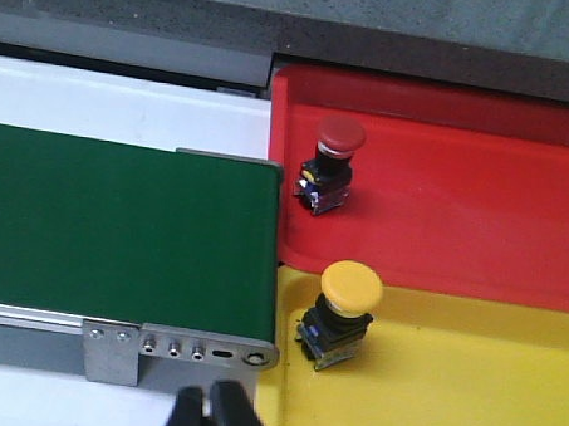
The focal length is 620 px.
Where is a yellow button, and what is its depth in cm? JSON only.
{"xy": [351, 284], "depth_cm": 37.5}
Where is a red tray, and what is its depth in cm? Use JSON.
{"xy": [481, 194], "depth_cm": 55.1}
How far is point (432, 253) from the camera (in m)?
0.50
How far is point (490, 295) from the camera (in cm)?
43.7
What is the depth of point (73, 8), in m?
0.55
